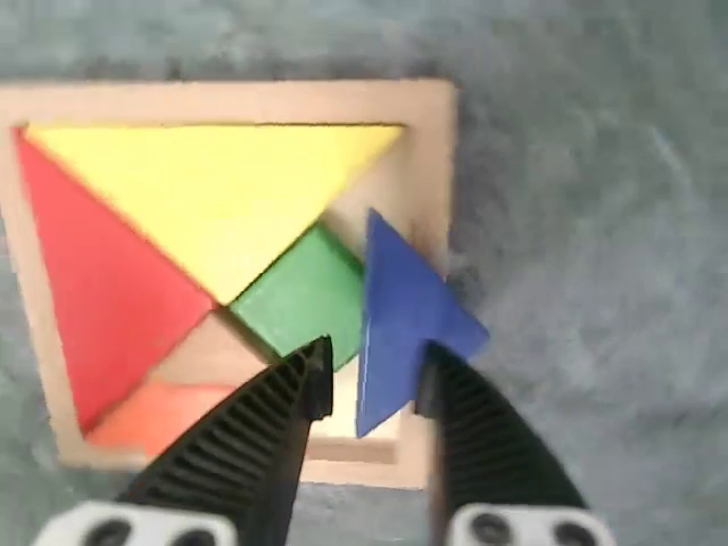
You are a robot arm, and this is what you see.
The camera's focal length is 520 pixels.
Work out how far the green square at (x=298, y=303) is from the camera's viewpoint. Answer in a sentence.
Along the camera's viewing axis, the green square at (x=298, y=303) is 5.9 inches out.

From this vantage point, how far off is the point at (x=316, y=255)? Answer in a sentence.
The estimated depth of the point at (x=316, y=255) from the camera is 5.7 inches.

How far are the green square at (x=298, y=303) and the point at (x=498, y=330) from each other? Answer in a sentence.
distance from the green square at (x=298, y=303) to the point at (x=498, y=330) is roughly 2.4 inches

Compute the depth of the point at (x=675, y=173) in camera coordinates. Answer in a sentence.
The z-distance from the camera to the point at (x=675, y=173) is 5.3 inches.

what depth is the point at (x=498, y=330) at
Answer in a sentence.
From the viewpoint of this photo, the point at (x=498, y=330) is 6.0 inches away.

